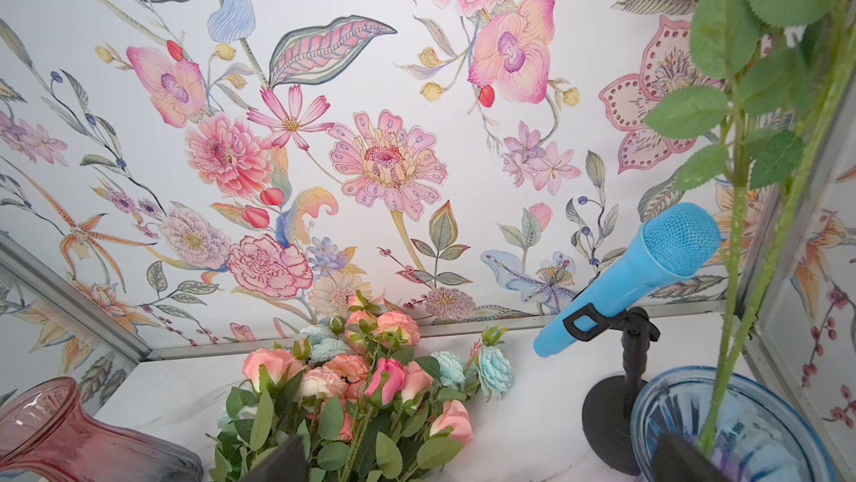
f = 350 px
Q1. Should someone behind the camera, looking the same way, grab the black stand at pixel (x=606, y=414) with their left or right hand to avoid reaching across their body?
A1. Right.

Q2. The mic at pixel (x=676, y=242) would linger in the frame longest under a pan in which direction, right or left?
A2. Right.

